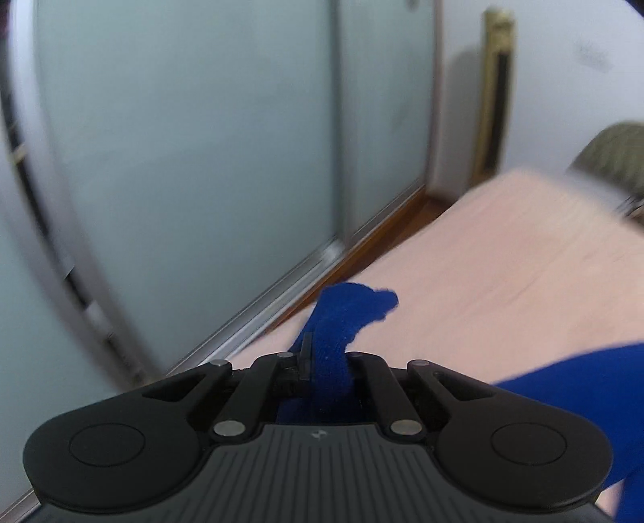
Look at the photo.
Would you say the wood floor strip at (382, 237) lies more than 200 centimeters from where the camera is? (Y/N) N
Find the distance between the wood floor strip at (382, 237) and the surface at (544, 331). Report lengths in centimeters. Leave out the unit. 100.6
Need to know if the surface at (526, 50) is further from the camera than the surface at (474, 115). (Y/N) N
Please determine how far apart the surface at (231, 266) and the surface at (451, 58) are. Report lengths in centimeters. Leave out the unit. 134.0
